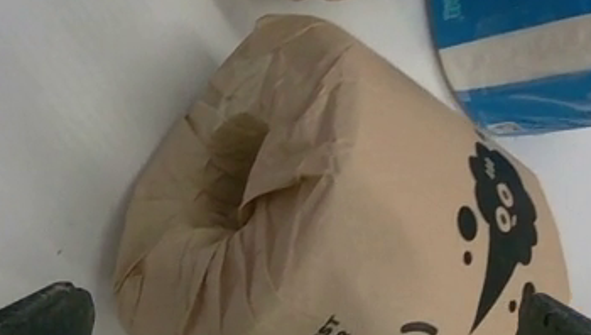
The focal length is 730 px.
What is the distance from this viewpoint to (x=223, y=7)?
0.282 metres

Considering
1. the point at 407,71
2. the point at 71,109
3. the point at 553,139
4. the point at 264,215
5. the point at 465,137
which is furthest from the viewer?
the point at 553,139

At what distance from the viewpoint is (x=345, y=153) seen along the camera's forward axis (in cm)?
18.1

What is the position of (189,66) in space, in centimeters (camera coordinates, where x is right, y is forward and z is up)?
(-3.8, 26.9, 3.6)

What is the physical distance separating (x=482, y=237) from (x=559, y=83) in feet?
0.451

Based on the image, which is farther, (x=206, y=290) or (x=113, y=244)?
(x=113, y=244)

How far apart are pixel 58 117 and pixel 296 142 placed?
0.089 meters

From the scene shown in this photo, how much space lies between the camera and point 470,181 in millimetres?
209

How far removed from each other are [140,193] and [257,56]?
56 millimetres

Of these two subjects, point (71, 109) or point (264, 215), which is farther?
point (71, 109)

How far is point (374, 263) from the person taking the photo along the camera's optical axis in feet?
0.600

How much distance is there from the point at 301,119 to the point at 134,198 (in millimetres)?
69

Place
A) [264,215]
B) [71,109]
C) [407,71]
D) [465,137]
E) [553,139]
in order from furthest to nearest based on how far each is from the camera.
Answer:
[553,139] → [407,71] → [71,109] → [465,137] → [264,215]

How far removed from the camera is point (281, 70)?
212 mm

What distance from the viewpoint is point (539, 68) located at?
1.042 ft

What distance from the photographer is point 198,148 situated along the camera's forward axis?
22.9 cm

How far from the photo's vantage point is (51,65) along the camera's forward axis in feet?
0.776

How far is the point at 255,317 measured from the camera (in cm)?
18.0

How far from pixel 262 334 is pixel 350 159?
4.8cm

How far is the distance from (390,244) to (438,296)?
0.023 meters

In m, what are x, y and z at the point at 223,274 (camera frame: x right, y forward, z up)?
(-0.018, 0.190, -0.028)

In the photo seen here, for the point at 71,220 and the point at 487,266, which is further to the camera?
the point at 71,220

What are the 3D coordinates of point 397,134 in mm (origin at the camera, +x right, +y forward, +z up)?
(27, 195, 9)
